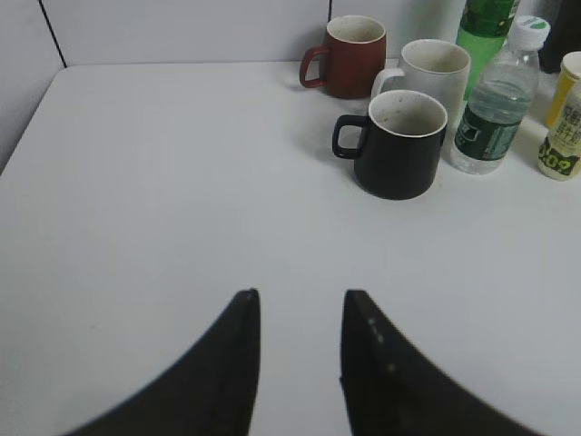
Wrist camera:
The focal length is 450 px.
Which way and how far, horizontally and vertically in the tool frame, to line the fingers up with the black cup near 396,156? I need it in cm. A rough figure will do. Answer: It's 10 centimeters to the right and 4 centimeters down in the gripper's frame.
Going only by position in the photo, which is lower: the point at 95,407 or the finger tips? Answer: The point at 95,407 is lower in the photo.
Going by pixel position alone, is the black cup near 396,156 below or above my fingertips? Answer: In the picture, the black cup near 396,156 is above the fingertips.
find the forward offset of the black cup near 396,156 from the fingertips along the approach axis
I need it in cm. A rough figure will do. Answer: The black cup near 396,156: 33 centimeters.
